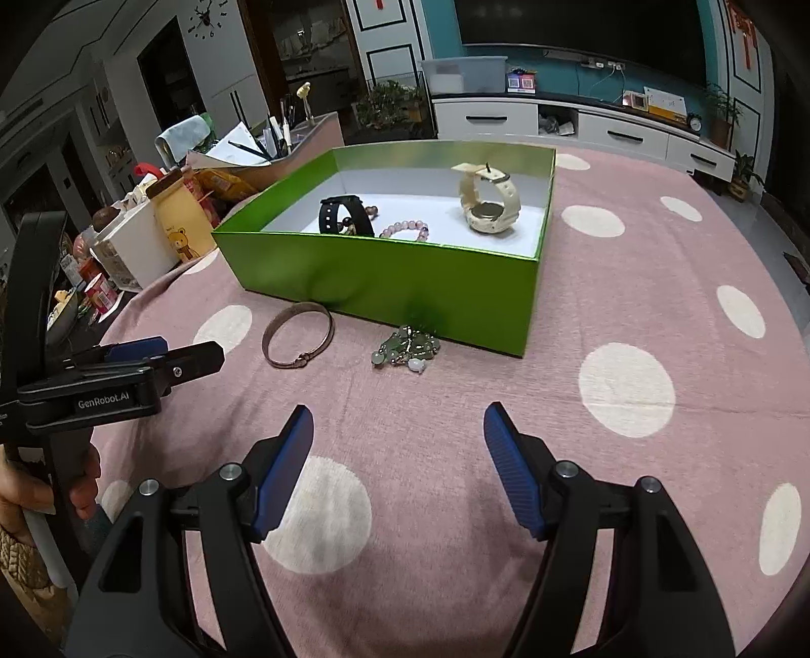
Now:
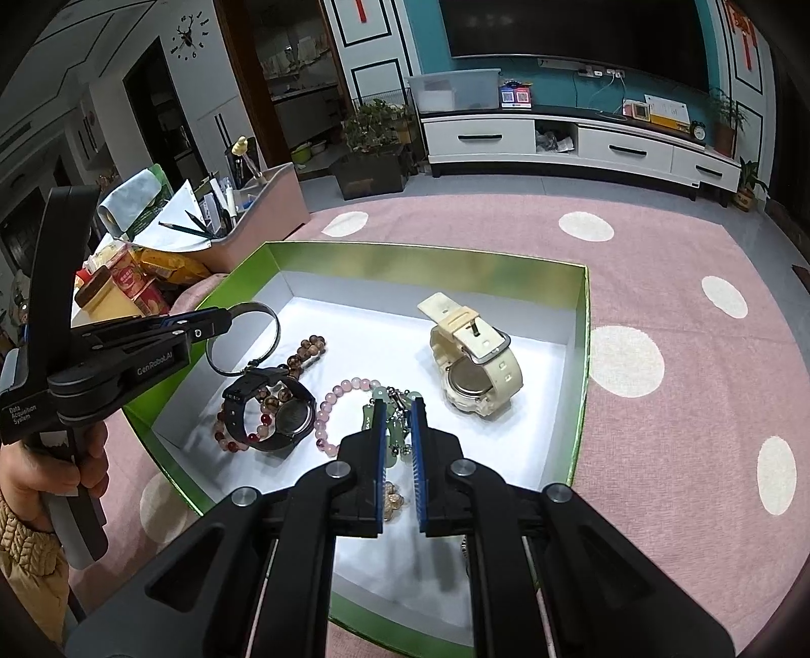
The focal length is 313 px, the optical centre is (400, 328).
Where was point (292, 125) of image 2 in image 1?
hidden
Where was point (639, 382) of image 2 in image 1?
[605, 230]
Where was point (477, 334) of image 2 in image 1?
[490, 172]
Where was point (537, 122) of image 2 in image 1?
[540, 106]
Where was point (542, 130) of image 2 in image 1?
[545, 115]
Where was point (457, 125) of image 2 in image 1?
[465, 106]
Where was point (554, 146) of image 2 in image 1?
[555, 129]
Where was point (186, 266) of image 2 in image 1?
[243, 182]
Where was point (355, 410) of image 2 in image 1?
[405, 238]
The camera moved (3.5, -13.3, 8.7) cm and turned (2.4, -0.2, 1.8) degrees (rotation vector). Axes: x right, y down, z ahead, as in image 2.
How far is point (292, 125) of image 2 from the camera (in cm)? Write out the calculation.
In image 1: hidden, so can't triangulate
Depth: about 248.0 cm
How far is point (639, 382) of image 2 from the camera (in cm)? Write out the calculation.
In image 1: (605, 230)
Lens distortion: too large to triangulate
Depth: about 17.3 cm
